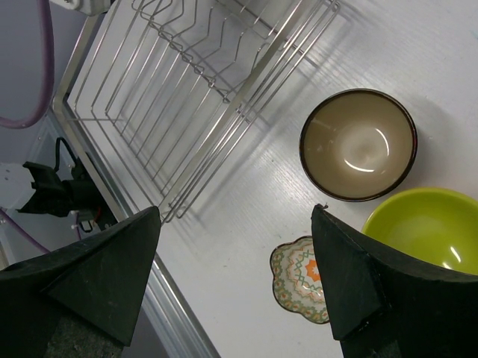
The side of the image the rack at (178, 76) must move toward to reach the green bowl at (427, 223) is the right.
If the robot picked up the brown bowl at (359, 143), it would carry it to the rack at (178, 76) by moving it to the left in the frame.
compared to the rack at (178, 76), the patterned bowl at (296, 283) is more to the right in this shot.
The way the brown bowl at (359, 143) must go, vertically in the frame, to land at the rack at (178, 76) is up.
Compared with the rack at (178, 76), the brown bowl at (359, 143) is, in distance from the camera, closer.
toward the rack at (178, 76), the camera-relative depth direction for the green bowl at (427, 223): farther
